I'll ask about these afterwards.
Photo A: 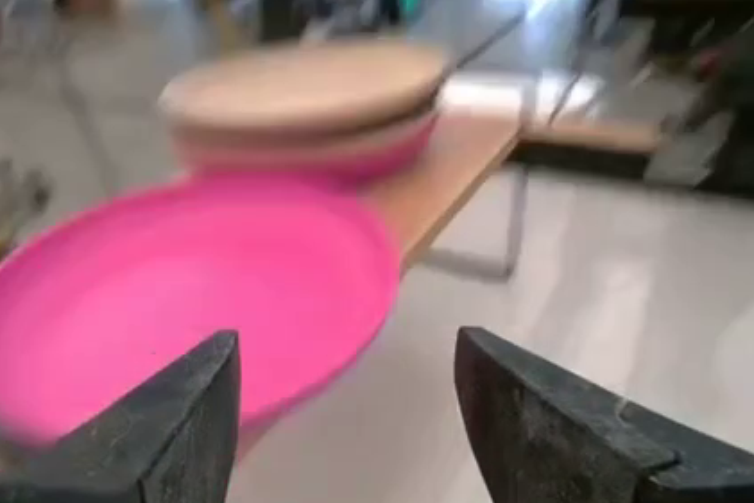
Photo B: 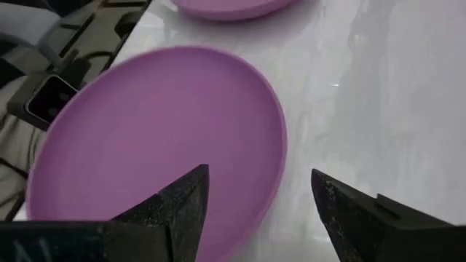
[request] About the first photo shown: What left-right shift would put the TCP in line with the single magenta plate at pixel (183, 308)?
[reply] left: 7.0 centimeters
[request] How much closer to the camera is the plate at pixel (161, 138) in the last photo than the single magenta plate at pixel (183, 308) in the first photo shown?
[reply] 7.6 centimeters
